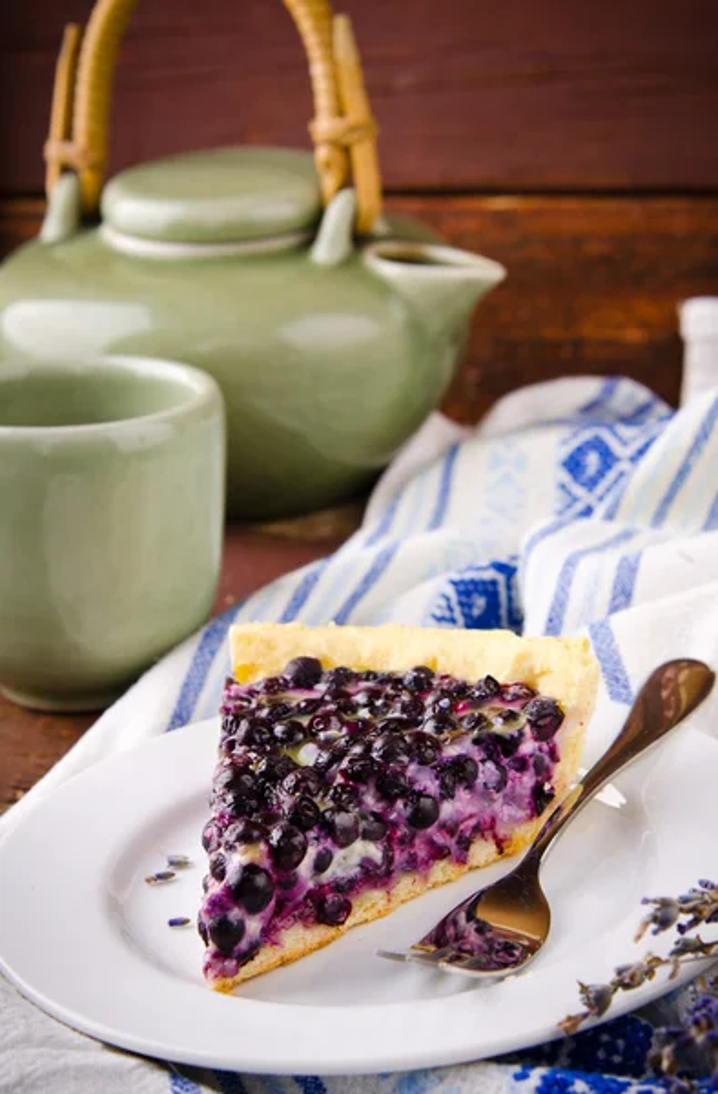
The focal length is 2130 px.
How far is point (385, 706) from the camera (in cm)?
55.6
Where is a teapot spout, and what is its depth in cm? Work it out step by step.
Position in the image: (434, 279)
Edge pixels: (365, 252), (480, 298)
Size in the image = √((480 − 365)² + (298 − 252)²) = 124 px
Actual size ≈ 4.3 cm
Depth = focal length × actual size / size in the image = 2130 × 4.3 / 124 = 73.9 cm
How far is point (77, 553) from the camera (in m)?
0.608
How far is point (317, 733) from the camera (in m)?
0.545
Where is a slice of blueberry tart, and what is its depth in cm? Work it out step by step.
Position in the image: (374, 774)
Edge pixels: (199, 916), (585, 642)
Size in the image = √((585 − 199)² + (916 − 642)²) = 473 px
Actual size ≈ 12.2 cm
Depth = focal length × actual size / size in the image = 2130 × 12.2 / 473 = 54.9 cm
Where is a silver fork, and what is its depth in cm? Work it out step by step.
Position in the image: (520, 892)
Edge pixels: (451, 969), (698, 662)
Size in the image = √((698 − 451)² + (969 − 662)²) = 394 px
Actual size ≈ 9.5 cm
Depth = focal length × actual size / size in the image = 2130 × 9.5 / 394 = 51.4 cm
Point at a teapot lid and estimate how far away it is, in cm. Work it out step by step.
Position in the image: (215, 196)
Edge pixels: (102, 205), (317, 188)
Size in the image = √((317 − 102)² + (205 − 188)²) = 216 px
Actual size ≈ 7.4 cm
Depth = focal length × actual size / size in the image = 2130 × 7.4 / 216 = 73.0 cm
